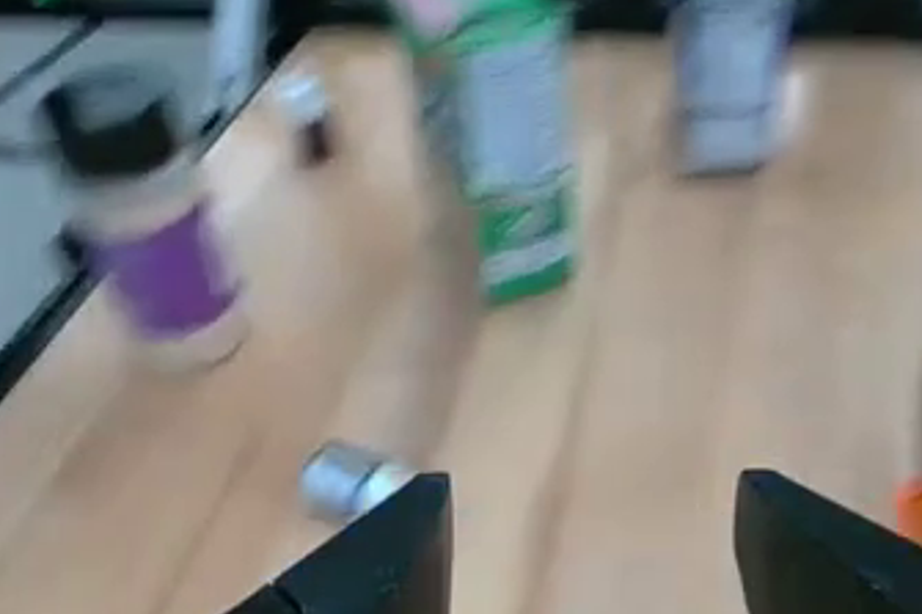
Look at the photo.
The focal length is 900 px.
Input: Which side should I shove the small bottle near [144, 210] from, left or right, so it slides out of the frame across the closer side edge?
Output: right
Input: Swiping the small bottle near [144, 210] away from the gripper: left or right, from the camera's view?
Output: left
